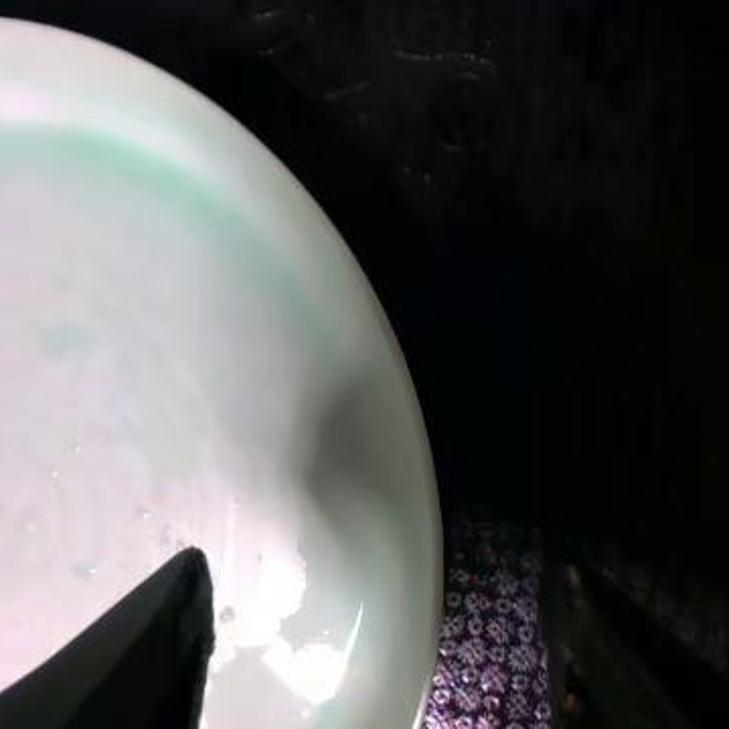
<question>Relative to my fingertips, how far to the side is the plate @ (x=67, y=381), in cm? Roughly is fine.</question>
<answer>About 6 cm left, I think.</answer>
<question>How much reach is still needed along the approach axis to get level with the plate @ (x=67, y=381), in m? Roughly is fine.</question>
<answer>0.04 m in the pointing direction.</answer>
